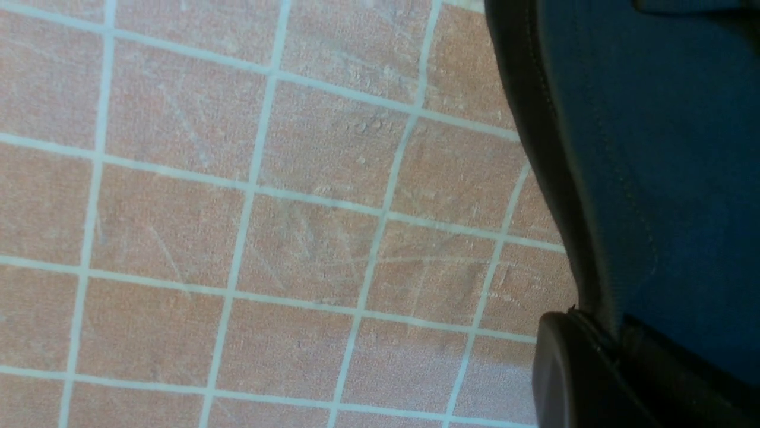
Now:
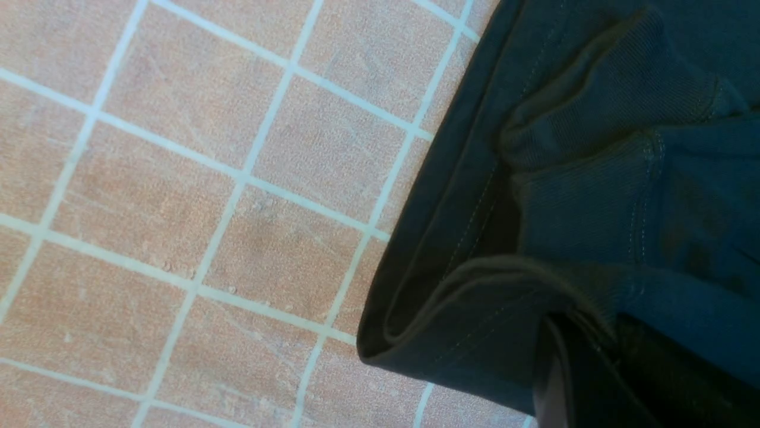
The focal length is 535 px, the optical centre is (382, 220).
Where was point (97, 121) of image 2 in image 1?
out of view
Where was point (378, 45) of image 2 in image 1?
out of view
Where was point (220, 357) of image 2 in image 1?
[335, 31]
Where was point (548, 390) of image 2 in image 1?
on the gripper
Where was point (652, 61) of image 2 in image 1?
out of view
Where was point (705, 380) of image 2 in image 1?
on the gripper
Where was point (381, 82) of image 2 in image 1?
out of view
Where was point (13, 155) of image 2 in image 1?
out of view
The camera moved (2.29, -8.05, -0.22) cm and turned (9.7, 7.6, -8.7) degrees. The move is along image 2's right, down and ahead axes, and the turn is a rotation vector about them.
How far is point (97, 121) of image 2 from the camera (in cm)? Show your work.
Match in image 1: out of view, so can't triangulate
Depth ≈ 16.2 cm
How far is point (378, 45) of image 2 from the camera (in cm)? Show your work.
Match in image 1: out of view, so can't triangulate
Depth ≈ 18.2 cm
